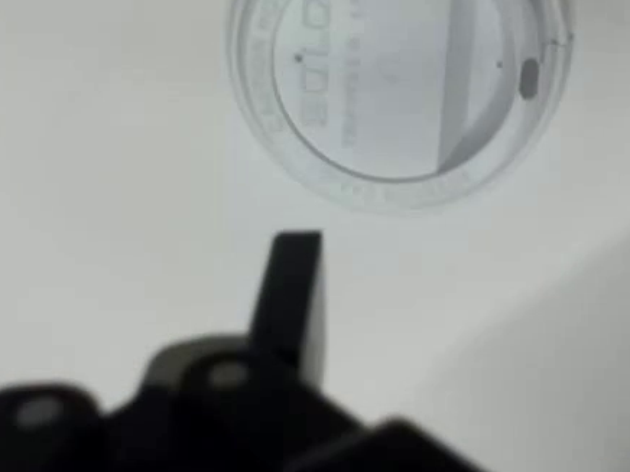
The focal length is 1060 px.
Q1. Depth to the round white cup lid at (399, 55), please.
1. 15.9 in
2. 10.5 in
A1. 2

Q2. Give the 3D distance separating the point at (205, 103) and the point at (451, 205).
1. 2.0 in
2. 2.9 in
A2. 2

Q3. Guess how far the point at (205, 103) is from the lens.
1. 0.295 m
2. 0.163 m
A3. 1

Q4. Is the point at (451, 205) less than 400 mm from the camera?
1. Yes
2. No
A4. 1

